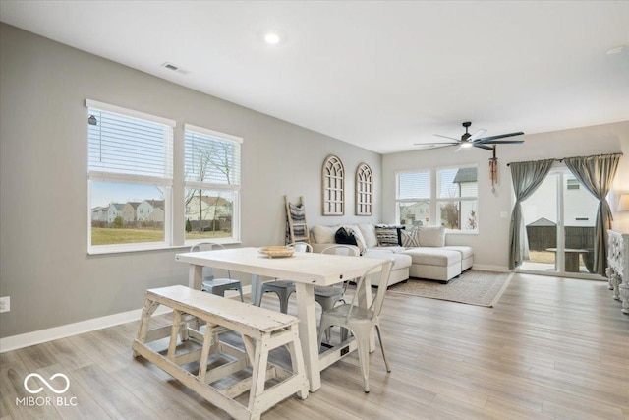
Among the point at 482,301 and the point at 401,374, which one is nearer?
the point at 401,374

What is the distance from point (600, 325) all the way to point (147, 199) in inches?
195

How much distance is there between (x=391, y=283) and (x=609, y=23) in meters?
3.75

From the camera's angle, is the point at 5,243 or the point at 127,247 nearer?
the point at 5,243

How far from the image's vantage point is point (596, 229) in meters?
5.35

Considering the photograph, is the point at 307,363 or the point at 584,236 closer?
the point at 307,363

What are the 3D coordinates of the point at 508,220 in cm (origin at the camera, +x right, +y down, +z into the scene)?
(383, 21, 627)

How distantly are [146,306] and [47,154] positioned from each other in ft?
5.40

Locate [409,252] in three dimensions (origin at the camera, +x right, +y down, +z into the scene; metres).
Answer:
(1.69, 0.75, 5.64)

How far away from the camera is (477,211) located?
21.9 feet

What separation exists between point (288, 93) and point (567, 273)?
228 inches

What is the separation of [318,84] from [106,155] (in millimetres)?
2403

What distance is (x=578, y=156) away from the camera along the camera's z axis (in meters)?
5.53

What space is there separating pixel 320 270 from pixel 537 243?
5.78m

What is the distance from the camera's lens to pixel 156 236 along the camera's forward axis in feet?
11.9

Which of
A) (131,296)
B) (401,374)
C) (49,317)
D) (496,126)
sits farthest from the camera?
(496,126)

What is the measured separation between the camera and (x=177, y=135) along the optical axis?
3.74 metres

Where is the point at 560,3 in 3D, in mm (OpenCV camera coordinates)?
(1774, -1487, 2289)

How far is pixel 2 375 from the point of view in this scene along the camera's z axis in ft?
7.16

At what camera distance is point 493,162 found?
6.29 m

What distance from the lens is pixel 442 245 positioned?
6395 millimetres

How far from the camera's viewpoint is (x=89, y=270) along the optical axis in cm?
305

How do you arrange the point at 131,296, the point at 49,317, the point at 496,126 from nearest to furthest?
1. the point at 49,317
2. the point at 131,296
3. the point at 496,126
